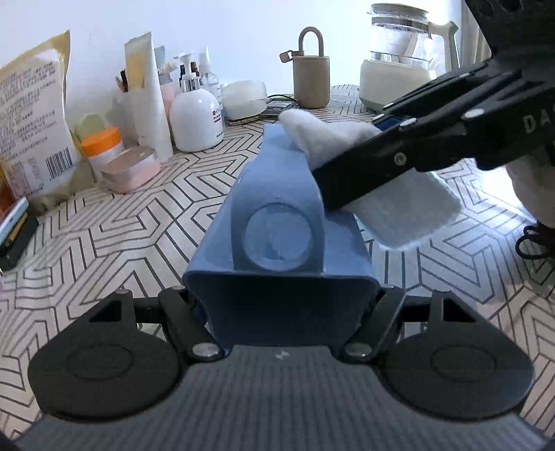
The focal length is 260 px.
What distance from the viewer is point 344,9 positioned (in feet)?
1.860

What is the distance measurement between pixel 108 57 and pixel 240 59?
0.910 ft

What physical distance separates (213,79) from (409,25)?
13.95 inches

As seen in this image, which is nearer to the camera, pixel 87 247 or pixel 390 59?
pixel 87 247

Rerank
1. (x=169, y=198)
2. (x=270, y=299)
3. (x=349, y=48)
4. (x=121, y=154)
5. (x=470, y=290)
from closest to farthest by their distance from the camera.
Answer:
(x=270, y=299) < (x=470, y=290) < (x=169, y=198) < (x=121, y=154) < (x=349, y=48)

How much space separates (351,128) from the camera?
0.328 ft

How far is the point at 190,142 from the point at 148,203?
0.119 m

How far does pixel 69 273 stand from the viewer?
16.6 centimetres

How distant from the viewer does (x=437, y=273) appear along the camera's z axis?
15.6 cm

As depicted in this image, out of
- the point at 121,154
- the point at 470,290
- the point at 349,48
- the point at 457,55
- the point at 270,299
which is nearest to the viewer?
the point at 270,299

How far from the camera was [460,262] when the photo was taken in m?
0.160

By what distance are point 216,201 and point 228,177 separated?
4.5 centimetres

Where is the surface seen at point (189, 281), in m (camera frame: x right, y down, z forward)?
(-0.028, 0.021, 0.075)

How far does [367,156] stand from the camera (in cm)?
9.0

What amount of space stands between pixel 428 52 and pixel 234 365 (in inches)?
20.86

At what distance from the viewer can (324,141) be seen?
0.323ft

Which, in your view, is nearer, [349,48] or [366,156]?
[366,156]

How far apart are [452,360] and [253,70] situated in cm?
59.6

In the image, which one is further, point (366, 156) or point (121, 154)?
point (121, 154)

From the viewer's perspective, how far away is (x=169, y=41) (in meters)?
0.368

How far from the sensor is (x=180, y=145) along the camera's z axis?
1.082 ft

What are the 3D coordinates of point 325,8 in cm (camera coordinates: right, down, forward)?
(12.6, -56.3, 53.1)

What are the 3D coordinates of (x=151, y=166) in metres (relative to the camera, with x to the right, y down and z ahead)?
(-0.154, -0.059, 0.281)
